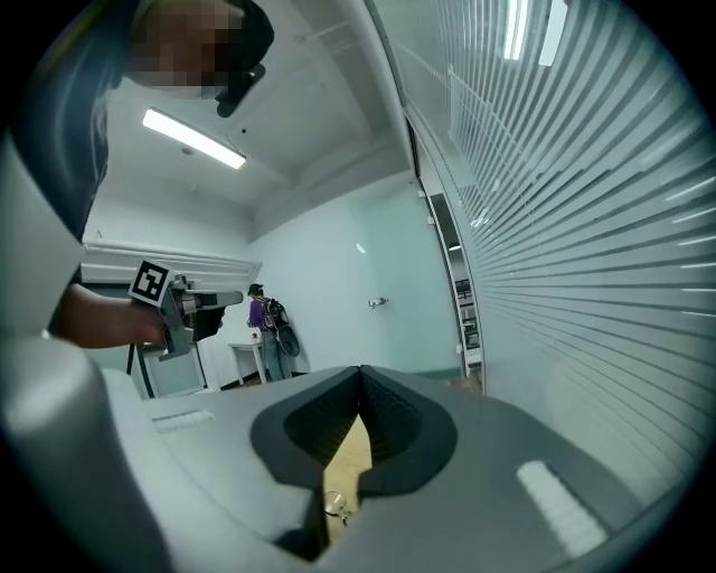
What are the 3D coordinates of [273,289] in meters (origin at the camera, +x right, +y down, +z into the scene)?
(-1.379, 0.095, 2.567)

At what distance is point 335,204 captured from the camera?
211.0 cm

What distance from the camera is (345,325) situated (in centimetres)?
204.3

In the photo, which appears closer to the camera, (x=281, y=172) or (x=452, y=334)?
(x=452, y=334)

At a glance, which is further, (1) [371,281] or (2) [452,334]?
(1) [371,281]

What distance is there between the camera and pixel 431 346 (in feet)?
5.36

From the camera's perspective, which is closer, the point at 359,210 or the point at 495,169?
the point at 495,169

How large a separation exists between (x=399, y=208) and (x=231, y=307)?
3.00m

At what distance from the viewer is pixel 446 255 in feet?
5.16

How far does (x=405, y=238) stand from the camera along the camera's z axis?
1739mm

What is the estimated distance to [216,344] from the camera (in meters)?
2.12

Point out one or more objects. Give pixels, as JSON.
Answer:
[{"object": "glasses", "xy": [336, 513]}]

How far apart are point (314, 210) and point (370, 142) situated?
1.26 metres

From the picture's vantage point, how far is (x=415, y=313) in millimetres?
1702

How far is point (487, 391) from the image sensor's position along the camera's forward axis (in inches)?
27.23

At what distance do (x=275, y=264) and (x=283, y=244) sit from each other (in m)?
0.35

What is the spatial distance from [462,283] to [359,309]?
1200 millimetres

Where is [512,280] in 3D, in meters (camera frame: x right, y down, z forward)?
(0.472, -0.010, 0.413)
